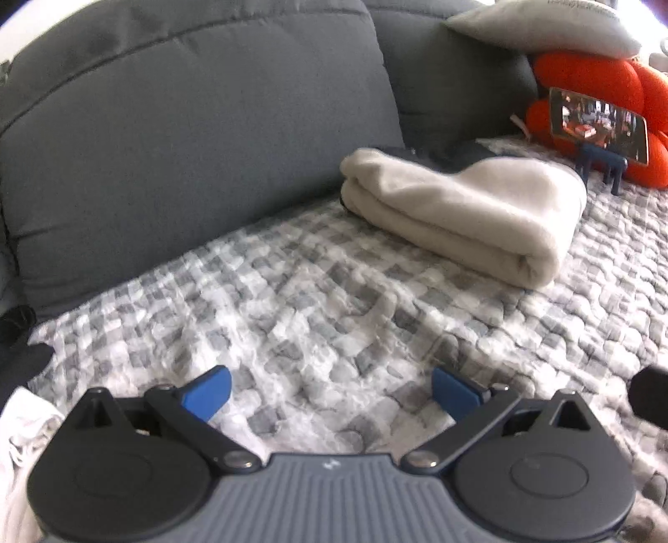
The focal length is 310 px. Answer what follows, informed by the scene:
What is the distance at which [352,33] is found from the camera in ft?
1.037

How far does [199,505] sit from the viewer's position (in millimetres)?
44

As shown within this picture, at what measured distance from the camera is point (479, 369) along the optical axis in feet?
0.449

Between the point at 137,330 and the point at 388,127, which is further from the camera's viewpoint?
the point at 388,127

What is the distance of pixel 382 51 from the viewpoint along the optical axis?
1.219ft

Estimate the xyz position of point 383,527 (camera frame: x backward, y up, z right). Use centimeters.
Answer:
(-4.0, -3.8, 0.8)

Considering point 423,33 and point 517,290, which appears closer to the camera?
point 517,290

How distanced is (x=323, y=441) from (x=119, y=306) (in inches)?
8.70

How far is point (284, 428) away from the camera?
0.138 metres

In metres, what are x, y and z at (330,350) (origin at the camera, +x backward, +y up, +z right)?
(-0.175, -0.032, 0.000)

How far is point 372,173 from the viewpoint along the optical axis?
9.12 inches

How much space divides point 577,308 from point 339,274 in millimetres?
168

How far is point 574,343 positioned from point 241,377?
19.2cm

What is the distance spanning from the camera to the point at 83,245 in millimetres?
229

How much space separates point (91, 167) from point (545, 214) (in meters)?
0.383

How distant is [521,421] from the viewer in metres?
0.077

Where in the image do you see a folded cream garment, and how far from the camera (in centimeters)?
[464,213], 18.7 centimeters

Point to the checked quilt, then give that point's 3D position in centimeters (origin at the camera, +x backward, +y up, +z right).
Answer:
(317, 309), at (-20.3, -1.0, -0.9)
